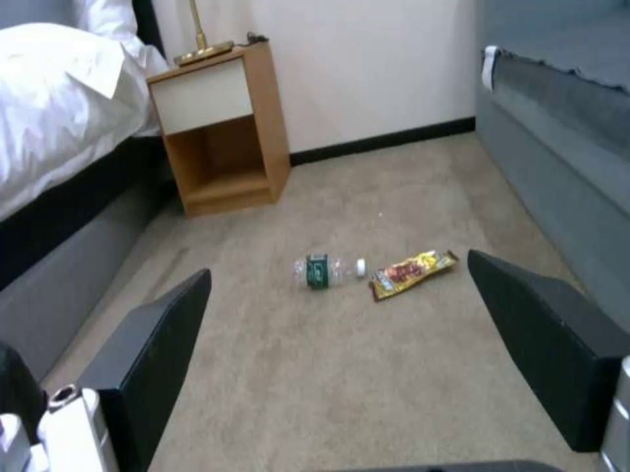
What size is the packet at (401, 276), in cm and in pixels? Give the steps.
Physical span ~ 20.6 cm
Opposite edges: (372, 288), (455, 255)
Span in the image = sqrt((455 - 372)**2 + (288 - 255)**2) = 89 px
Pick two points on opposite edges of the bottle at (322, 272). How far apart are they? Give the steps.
Physical span ~ 18.1 cm
Opposite edges: (293, 272), (365, 272)
Span in the image = 365 - 293 = 72 px
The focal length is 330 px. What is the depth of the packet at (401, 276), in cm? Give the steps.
Distance from the camera = focal length * physical span / span in the image = 330 * 20.6 / 89 = 76.4 cm
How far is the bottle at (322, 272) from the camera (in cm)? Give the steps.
Distance from the camera = focal length * physical span / span in the image = 330 * 18.1 / 72 = 83.0 cm
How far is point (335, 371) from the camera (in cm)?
63.2
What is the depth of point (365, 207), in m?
1.098
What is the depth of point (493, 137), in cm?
109.5
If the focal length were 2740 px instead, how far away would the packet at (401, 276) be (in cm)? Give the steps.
Distance from the camera = focal length * physical span / span in the image = 2740 * 20.6 / 89 = 634.2 cm
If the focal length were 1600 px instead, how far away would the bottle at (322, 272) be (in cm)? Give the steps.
Distance from the camera = focal length * physical span / span in the image = 1600 * 18.1 / 72 = 402.2 cm
